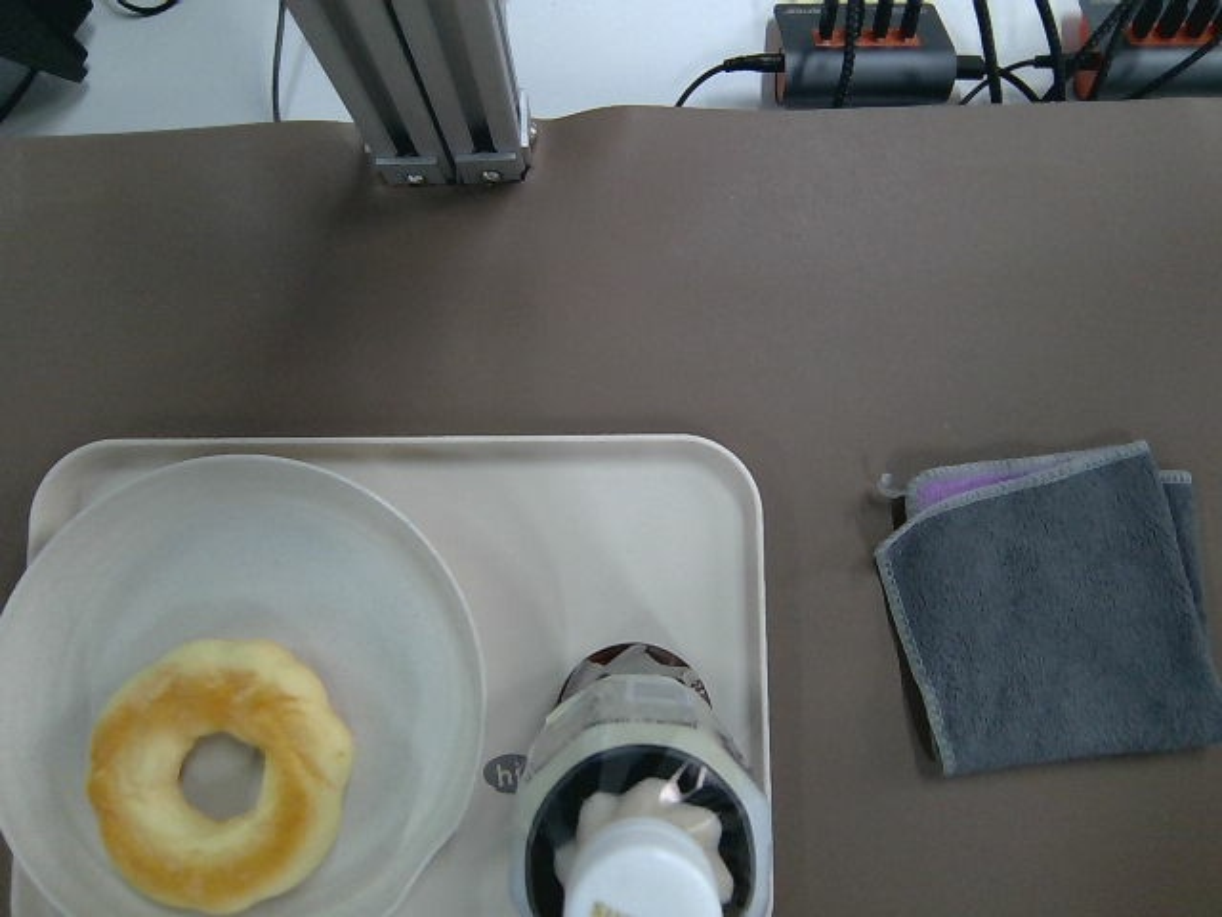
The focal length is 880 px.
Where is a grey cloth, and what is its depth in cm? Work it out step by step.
Pixel: (1049, 597)
Opposite edges: (1027, 457), (1065, 761)
Size in the image = √((1065 - 1027)² + (761 - 457)²) = 306 px
Actual size ≈ 12.5 cm
Distance from the camera = focal length × actual size / size in the image = 880 × 12.5 / 306 = 35.9 cm
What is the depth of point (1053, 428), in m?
0.388
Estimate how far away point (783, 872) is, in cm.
36.6
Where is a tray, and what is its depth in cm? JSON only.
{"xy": [631, 503], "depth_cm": 38.2}
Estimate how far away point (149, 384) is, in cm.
38.9
